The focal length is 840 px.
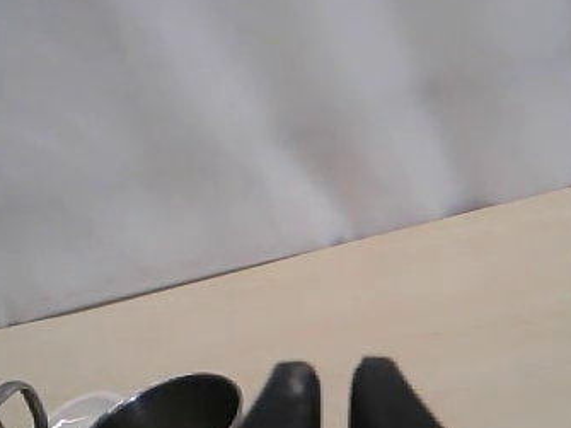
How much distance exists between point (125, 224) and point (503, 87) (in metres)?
0.335

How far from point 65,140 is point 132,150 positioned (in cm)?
5.5

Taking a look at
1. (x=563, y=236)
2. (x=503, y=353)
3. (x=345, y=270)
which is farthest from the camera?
(x=345, y=270)

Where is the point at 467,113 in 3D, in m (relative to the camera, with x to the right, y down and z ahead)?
(0.146, -0.080, 0.671)

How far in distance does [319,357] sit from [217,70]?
247 millimetres

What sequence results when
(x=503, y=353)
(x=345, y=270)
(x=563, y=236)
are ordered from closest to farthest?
(x=503, y=353), (x=563, y=236), (x=345, y=270)

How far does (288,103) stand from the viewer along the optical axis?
677 mm

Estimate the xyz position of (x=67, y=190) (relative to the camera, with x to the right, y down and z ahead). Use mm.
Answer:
(-185, -20, 720)

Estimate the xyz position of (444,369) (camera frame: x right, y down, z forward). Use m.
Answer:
(0.097, 0.095, 0.511)

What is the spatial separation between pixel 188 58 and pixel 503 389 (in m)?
0.356

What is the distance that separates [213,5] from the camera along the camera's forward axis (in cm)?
65.1

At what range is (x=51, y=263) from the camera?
0.750 m

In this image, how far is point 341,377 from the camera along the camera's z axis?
53.5 cm

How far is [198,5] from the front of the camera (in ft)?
2.139

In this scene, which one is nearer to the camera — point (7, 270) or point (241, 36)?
point (241, 36)

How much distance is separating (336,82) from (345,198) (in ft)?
0.327

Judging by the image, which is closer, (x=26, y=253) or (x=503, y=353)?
(x=503, y=353)

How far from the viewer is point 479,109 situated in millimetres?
669

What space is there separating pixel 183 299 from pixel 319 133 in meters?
0.182

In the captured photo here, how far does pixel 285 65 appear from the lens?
66.5 cm

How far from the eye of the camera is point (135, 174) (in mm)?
710

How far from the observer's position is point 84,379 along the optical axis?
64.2cm
